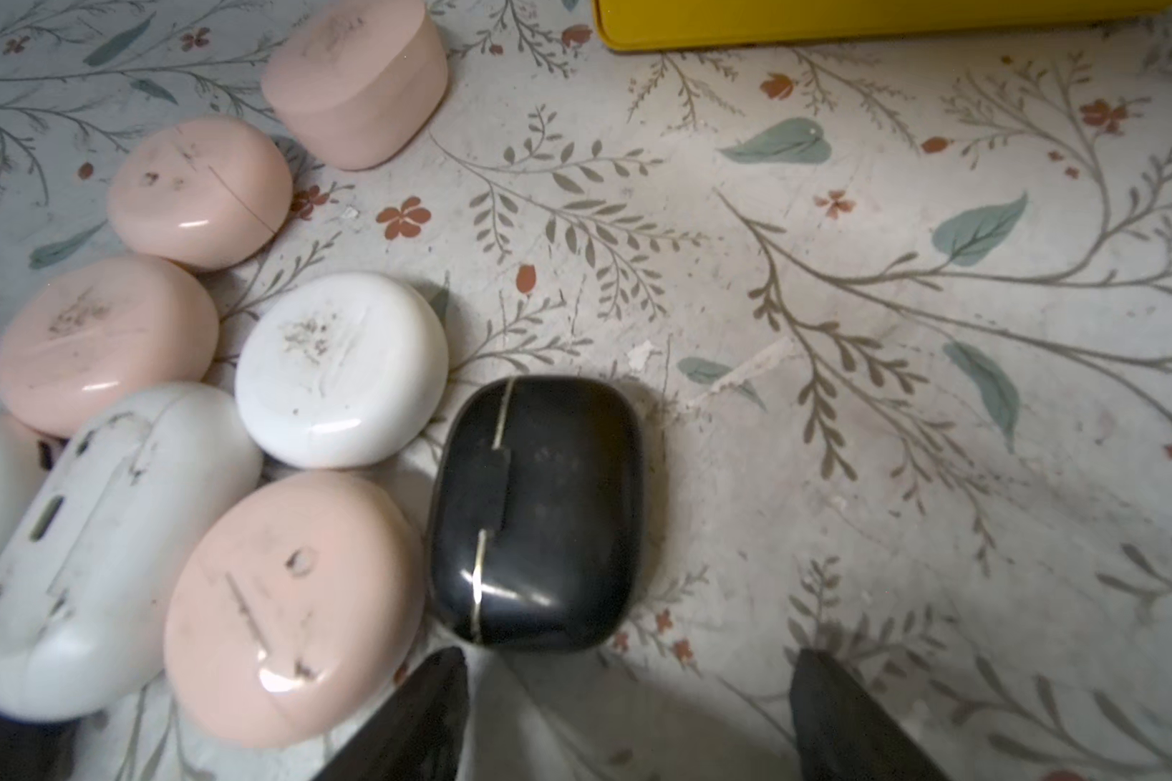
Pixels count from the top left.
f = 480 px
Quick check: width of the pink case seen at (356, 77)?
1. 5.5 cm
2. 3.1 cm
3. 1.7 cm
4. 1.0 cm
1
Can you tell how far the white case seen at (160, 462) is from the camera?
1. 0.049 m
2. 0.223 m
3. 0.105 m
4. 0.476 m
3
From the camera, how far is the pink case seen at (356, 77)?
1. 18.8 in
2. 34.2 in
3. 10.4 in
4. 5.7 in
4
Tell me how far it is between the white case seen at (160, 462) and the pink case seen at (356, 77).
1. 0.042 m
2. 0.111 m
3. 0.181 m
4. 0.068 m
2
